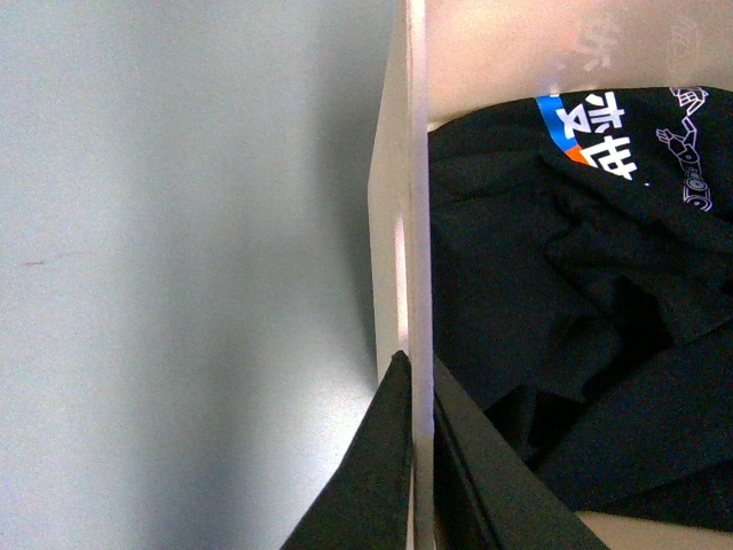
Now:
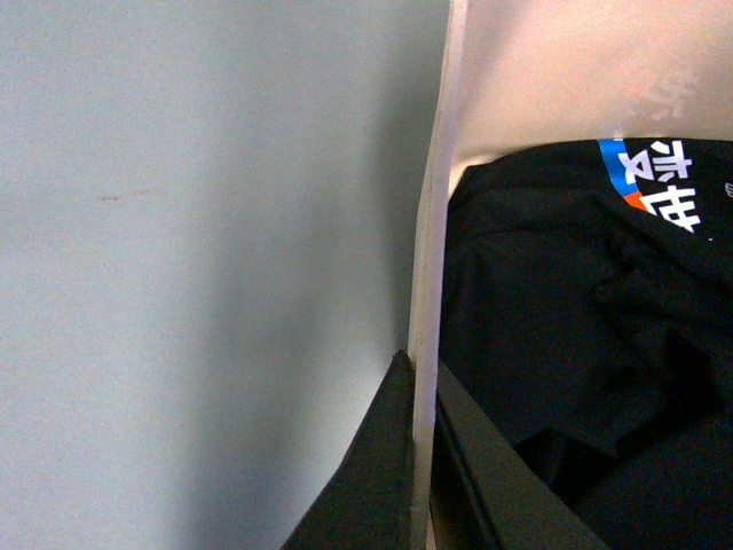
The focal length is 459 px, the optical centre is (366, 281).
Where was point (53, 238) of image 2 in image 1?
out of view
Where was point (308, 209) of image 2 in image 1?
[234, 246]
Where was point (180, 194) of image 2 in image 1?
[107, 247]
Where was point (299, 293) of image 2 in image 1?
[236, 326]
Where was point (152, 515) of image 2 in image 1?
out of view
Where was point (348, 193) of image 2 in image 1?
[270, 226]
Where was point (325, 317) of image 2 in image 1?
[264, 344]
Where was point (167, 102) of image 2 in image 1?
[82, 161]
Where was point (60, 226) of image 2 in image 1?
out of view
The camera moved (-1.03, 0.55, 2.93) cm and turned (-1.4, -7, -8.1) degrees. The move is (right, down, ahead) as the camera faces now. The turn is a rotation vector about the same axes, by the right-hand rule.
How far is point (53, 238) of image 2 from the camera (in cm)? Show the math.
Match in image 1: out of view, so can't triangulate
Depth ≈ 32.4 cm
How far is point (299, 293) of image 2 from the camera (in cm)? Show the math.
Match in image 1: (236, 326)
Lens distortion: small
Without the rotation = (236, 326) rotated by (1.4, 7, 8.1) degrees = (291, 299)
Parallax in x = 291 − 299 = -8 px, too small to triangulate
Depth ≈ 31.2 cm
